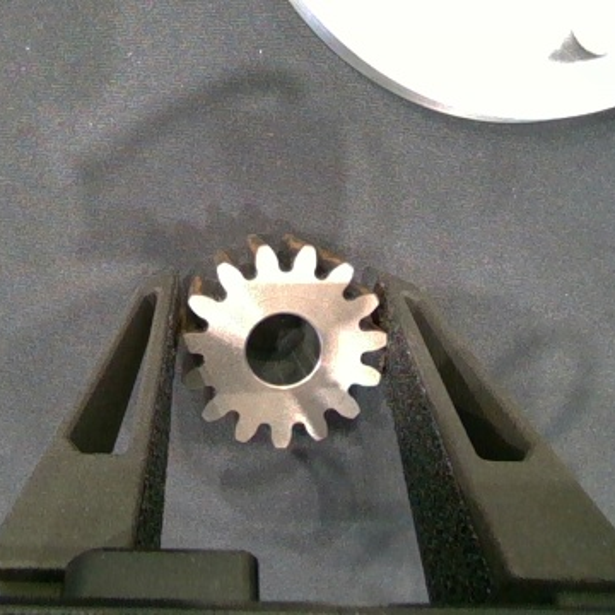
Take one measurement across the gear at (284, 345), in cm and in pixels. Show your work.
Real span ≈ 4.4 cm
Edge pixels: (275, 444), (294, 240)
Apparent span = √((294 − 275)² + (444 − 240)²) = 205 px
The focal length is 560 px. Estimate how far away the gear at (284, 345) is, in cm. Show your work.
Depth = focal length × real span / apparent span = 560 × 4.4 / 205 = 12.0 cm
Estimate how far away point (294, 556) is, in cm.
14.9
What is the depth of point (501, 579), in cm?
6.4
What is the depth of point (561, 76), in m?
0.120
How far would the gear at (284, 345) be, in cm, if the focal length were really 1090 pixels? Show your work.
Depth = focal length × real span / apparent span = 1090 × 4.4 / 205 = 23.4 cm
